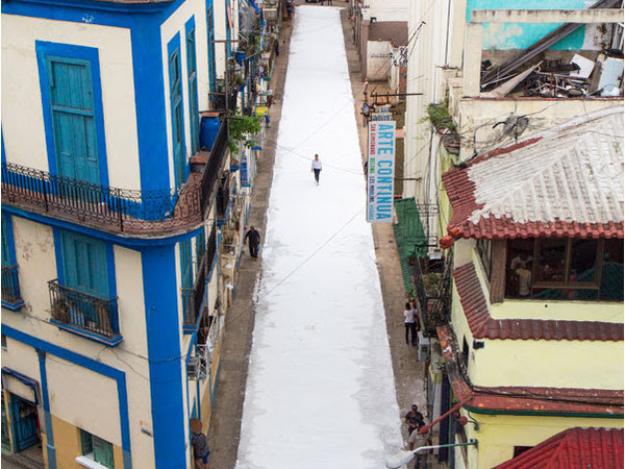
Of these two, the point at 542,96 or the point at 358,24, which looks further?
the point at 358,24

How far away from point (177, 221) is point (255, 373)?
11312 millimetres

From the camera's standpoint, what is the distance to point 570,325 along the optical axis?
21.1 metres

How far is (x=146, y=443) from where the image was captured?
25422 mm

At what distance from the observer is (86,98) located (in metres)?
22.0

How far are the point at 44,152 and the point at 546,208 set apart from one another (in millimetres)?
11616

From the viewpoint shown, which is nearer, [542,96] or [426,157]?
[542,96]

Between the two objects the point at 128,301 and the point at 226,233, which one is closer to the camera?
the point at 128,301

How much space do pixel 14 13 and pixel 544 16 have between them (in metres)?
12.9

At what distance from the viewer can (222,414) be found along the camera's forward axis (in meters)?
30.7

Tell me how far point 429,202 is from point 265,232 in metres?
11.0

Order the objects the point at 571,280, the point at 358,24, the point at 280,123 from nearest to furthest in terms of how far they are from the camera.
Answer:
the point at 571,280
the point at 280,123
the point at 358,24

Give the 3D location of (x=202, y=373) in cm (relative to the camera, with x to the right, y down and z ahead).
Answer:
(-300, 379, 2714)

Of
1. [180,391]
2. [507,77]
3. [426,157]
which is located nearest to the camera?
[180,391]

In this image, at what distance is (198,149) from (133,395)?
700 cm

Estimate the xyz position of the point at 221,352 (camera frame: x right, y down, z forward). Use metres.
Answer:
(-3.13, 4.06, 34.12)

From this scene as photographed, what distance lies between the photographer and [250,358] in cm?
3369

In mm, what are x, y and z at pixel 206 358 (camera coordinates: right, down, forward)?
(-2889, 3373, 27188)

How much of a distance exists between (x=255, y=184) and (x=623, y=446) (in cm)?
3110

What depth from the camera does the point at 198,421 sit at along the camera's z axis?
26953 millimetres

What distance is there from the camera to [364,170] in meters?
51.7

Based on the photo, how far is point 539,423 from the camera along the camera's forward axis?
21.5 m

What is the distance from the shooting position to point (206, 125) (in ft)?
90.9
